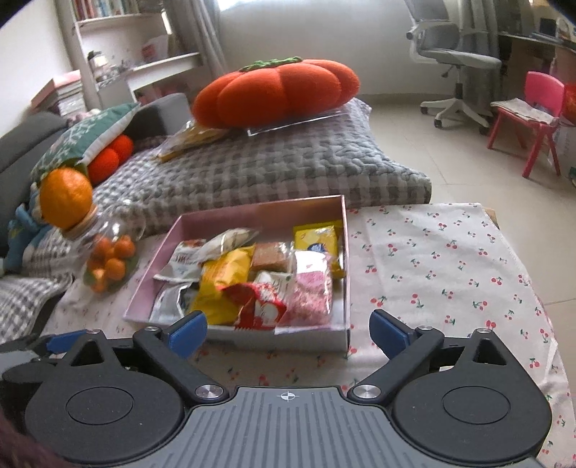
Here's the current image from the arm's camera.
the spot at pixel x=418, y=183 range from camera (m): 0.36
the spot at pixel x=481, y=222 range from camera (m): 0.31
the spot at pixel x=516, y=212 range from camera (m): 0.72
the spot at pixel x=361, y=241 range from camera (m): 0.33
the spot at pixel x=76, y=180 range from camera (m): 0.30
